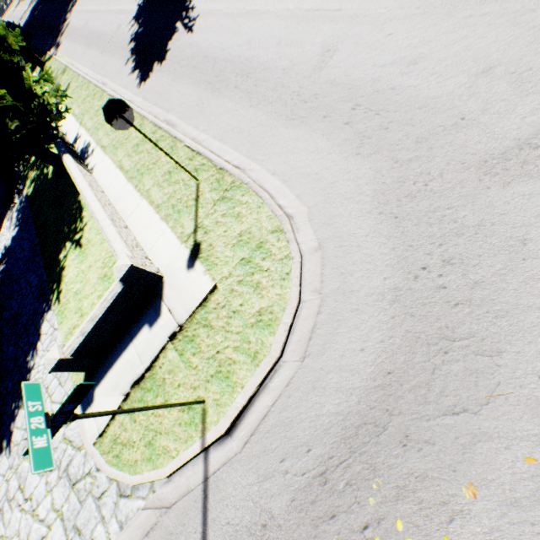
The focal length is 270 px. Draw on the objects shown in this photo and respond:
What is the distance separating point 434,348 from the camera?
333 centimetres

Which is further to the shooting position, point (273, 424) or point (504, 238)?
point (273, 424)

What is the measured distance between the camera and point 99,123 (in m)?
11.4

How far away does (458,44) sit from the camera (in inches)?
177

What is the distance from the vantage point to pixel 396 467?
3152mm

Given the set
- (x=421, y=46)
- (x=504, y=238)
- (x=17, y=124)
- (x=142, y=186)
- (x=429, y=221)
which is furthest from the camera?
(x=17, y=124)

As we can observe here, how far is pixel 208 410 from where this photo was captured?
4.50 meters

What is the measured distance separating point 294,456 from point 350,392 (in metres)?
1.19

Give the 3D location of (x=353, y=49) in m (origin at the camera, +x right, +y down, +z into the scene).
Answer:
(1.75, -4.64, 5.68)

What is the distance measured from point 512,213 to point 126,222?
843 cm

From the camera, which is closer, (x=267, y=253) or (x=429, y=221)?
(x=429, y=221)

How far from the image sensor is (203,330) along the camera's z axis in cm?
509

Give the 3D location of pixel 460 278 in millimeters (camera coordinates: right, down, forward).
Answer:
(2418, 113, 3432)

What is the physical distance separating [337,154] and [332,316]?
2.99m

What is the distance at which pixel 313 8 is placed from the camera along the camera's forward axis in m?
6.81

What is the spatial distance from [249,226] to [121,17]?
18.9 m

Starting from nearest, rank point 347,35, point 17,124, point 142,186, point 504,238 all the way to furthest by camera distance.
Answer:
point 504,238 < point 347,35 < point 142,186 < point 17,124

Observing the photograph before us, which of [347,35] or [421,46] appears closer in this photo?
[421,46]

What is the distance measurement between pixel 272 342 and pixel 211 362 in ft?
4.12

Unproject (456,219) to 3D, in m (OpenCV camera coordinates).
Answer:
(2.54, -0.68, 3.67)

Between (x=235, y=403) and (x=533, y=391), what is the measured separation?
3706mm

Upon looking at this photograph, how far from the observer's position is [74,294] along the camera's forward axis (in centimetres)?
806

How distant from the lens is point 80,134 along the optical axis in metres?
12.2
